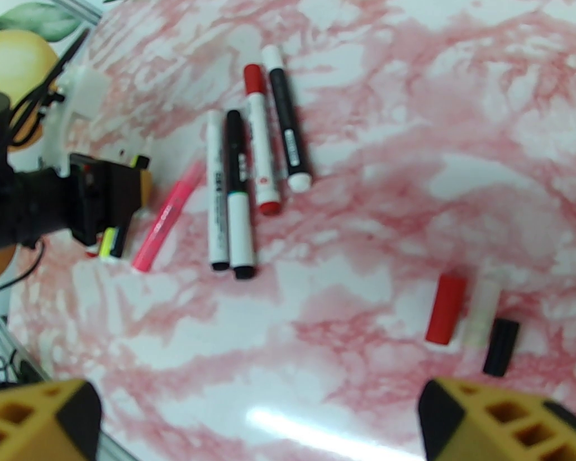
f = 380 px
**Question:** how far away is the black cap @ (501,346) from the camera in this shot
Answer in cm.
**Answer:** Seen from the camera, the black cap @ (501,346) lies at a depth of 16.3 centimetres.

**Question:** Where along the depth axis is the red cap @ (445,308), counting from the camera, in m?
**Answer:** The estimated depth of the red cap @ (445,308) from the camera is 0.185 metres.

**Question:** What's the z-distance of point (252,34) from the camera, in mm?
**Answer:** The depth of point (252,34) is 340 millimetres.

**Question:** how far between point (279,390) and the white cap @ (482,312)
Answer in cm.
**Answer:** The distance from point (279,390) to the white cap @ (482,312) is 14.1 centimetres.

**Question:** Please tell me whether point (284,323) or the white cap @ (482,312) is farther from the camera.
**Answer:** Ranking point (284,323) and the white cap @ (482,312) by depth, the farther comes out as point (284,323).

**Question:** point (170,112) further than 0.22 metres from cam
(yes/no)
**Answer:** Yes.

